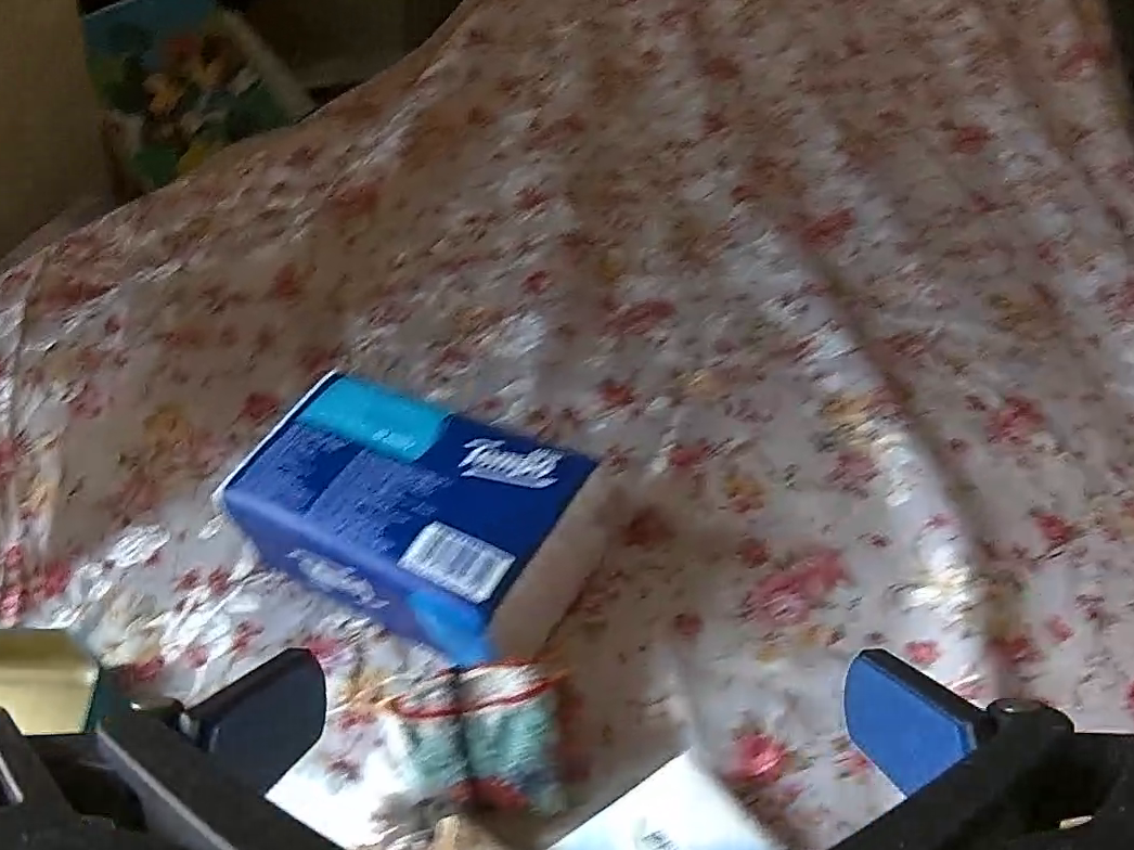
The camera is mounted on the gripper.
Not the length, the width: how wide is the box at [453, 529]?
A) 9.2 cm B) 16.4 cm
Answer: A
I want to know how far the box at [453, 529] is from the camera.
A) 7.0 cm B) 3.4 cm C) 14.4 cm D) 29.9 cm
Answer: D
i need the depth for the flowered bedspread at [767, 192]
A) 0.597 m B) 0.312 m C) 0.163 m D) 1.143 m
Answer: A
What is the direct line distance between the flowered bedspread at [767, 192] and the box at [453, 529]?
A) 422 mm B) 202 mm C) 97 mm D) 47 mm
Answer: A
